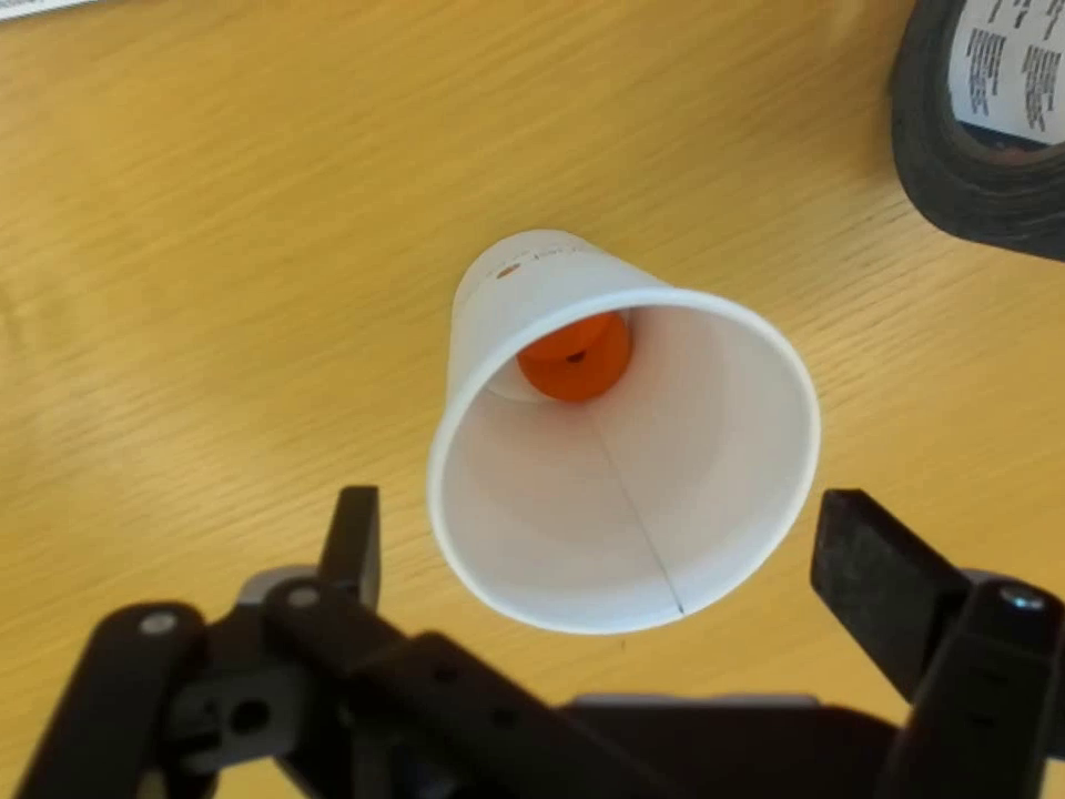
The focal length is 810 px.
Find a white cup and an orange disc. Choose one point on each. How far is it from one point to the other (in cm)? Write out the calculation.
White cup: pixel (618, 501), depth ≈ 22.5 cm
Orange disc: pixel (574, 378), depth ≈ 27.8 cm
Gap in the image plane ≈ 3.6 cm
Depth gap = 27.8 - 22.5 = 5.3 cm
Total distance = √(gap in the image plane² + depth gap²) = √(3.6² + 5.3²) = 6.4 cm
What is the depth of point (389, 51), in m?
0.238
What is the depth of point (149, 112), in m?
0.240
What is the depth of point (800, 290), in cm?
28.3
